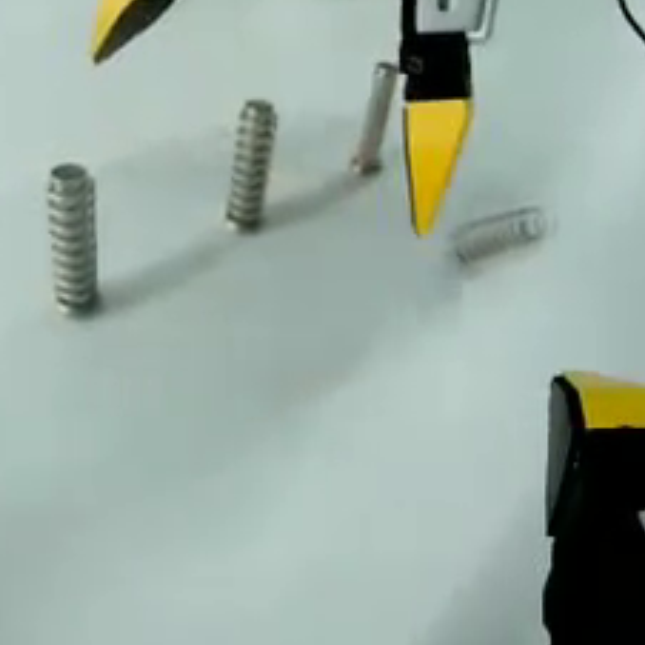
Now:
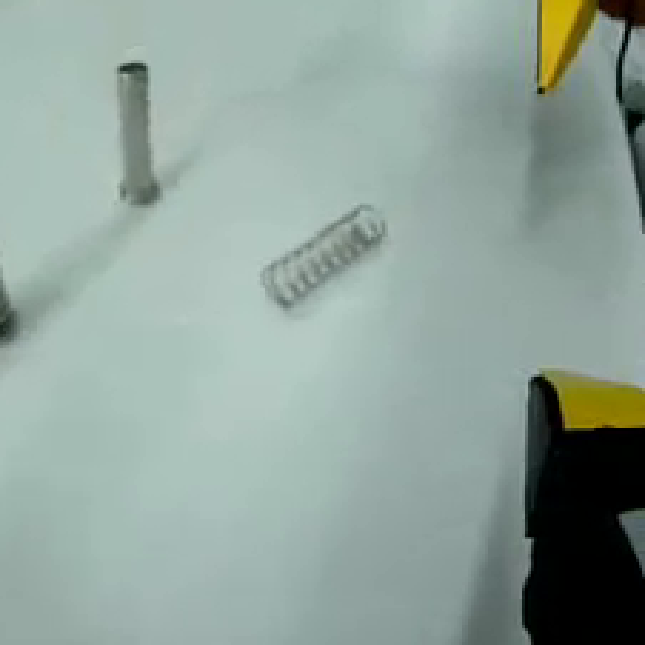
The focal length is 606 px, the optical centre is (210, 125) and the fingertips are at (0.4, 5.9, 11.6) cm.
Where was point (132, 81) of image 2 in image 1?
[385, 75]
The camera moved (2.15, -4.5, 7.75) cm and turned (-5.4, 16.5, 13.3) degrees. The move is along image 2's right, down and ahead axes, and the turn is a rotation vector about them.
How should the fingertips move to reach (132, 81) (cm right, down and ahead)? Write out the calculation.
In image 1: (385, 75)
Lens distortion: small
With the camera's turn undone = (385, 75) rotated by (5.4, -16.5, -13.3) degrees = (186, 2)
Disparity in y = 2 − 81 = -79 px
Pixels from centre = 2 − 125 = -123 px
Depth = (focal length × move down − pixels from centre × move ahead) ÷ disparity = (606 × (-4.5) − (-123) × 7.75) ÷ (-79) = (-2727 − (-953.25)) ÷ (-79) = -1773.75 ÷ (-79) = 22.5 cm
Right of the camera = (x − centre x) × depth ÷ focal length = (132 − 210) × 22.5 ÷ 606 = -2.9 cm
Down from the camera = (y − centre y) × depth ÷ focal length = (81 − 125) × 22.5 ÷ 606 = -1.6 cm
Offset = (right, down, depth) − fingertips = (-2.9, -1.6, 22.5) − (0.4, 5.9, 11.6) = (-3.3, -7.5, 10.9) cm
Would closing now pinch that exact spot? no
